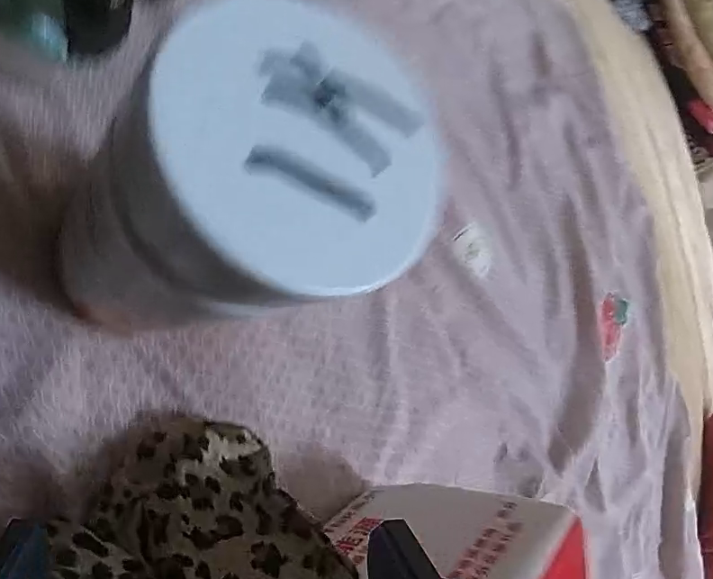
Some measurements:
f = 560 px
(1) What's the distance from my viewpoint to the point at (x=396, y=71)?
Solution: 3.5 inches
(2) Depth estimate for the point at (x=447, y=213), please.
Solution: 10.8 inches
(3) distance camera the point at (x=615, y=347)
Solution: 17.7 inches
(4) Which of the point at (x=60, y=491) and the point at (x=392, y=163) is the camera farther from?
Solution: The point at (x=60, y=491)
(5) Is the point at (x=259, y=40) further away from the camera than the point at (x=28, y=393)?
Solution: No
(6) Report the point-to-point distance between the point at (x=615, y=347) and the point at (x=392, y=163).
Solution: 17.1 inches
(7) The point at (x=60, y=491) and the point at (x=259, y=40): distance?
Solution: 4.6 inches
